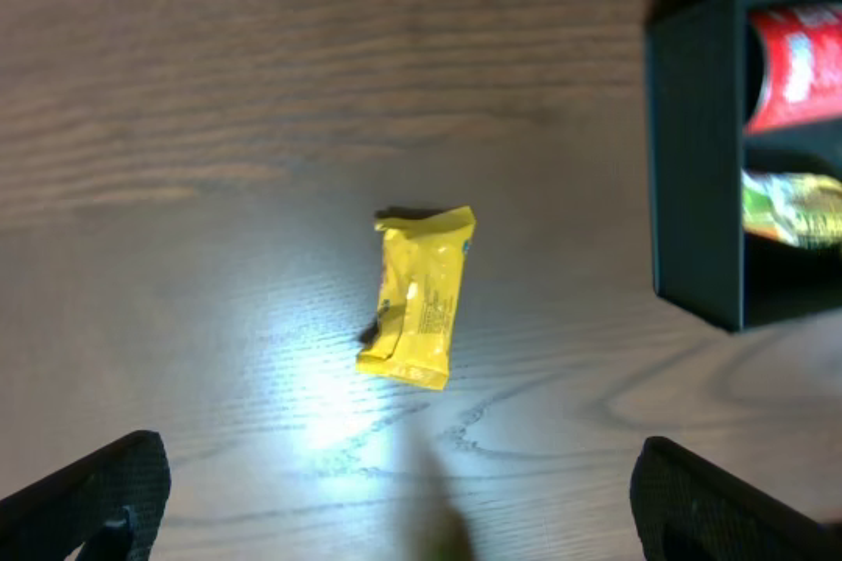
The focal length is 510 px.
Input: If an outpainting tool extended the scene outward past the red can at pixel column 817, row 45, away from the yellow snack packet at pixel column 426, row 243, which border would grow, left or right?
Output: Right.
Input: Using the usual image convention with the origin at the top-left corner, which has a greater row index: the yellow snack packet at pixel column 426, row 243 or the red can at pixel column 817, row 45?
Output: The yellow snack packet.
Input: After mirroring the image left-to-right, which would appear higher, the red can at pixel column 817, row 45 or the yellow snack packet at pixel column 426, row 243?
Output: The red can.
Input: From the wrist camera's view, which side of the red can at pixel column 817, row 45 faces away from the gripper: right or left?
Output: Right.
